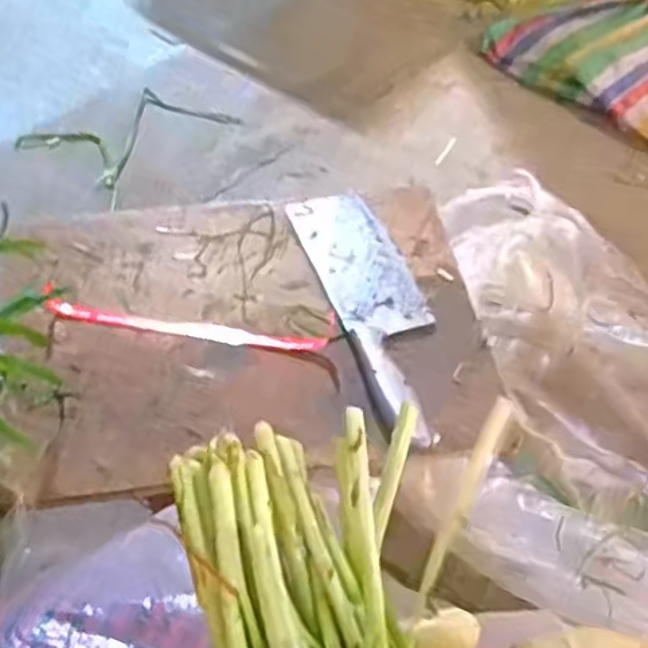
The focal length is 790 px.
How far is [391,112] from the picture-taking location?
1.31 m

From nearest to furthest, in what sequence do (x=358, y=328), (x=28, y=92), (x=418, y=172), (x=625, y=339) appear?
(x=358, y=328)
(x=625, y=339)
(x=418, y=172)
(x=28, y=92)

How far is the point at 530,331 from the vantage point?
1.01 m

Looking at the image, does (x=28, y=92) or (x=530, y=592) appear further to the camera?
(x=28, y=92)

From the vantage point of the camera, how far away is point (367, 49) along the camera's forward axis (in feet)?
4.60

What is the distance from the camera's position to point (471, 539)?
765 mm

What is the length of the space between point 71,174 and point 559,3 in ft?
3.10

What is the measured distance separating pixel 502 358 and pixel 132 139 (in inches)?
26.27

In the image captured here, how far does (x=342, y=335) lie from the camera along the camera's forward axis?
26.87 inches

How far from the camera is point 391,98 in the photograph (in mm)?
1333

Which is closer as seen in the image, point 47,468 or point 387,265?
point 47,468

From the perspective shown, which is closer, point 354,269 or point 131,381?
point 131,381

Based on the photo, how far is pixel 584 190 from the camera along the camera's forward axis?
1210 mm

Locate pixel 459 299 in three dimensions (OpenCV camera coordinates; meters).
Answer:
(0.122, -0.022, 0.723)

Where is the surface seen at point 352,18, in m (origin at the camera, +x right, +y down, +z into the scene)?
(0.052, -0.561, 1.462)

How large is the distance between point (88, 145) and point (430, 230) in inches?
26.68

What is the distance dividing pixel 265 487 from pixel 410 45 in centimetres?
130.1

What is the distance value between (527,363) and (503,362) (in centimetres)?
3.0

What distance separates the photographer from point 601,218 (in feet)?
3.89

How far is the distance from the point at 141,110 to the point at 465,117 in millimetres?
532

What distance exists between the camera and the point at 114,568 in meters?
0.41

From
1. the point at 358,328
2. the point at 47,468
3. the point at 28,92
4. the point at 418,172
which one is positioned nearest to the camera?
the point at 47,468

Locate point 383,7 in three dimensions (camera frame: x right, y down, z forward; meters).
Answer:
(0.110, -0.587, 1.483)
